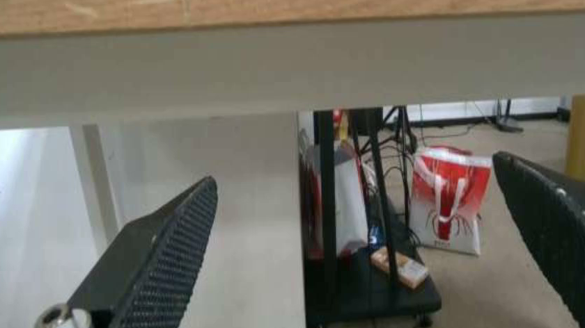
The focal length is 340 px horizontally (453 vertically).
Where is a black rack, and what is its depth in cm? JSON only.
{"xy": [346, 290], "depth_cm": 109.4}
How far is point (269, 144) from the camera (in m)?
0.827
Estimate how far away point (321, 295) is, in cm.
107.4
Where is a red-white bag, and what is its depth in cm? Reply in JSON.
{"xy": [450, 178], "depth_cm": 133.6}
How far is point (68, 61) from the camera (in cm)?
16.6
